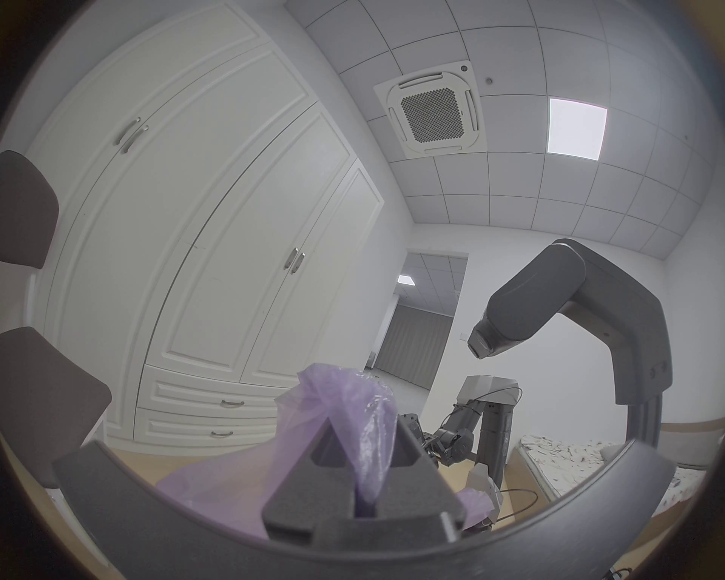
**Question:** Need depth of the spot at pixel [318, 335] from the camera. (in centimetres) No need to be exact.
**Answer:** Maybe 107 centimetres.

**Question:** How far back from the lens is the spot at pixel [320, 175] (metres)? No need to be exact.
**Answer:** It's about 0.88 metres away.

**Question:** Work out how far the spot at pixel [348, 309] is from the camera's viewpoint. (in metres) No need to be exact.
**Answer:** Close to 2.15 metres.

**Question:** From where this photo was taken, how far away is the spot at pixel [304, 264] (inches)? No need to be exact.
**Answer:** Estimated at 36 inches.

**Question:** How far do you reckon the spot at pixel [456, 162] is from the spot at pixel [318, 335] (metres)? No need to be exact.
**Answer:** About 2.22 metres, straight-line.

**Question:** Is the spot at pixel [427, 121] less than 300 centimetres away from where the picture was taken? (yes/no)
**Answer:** yes

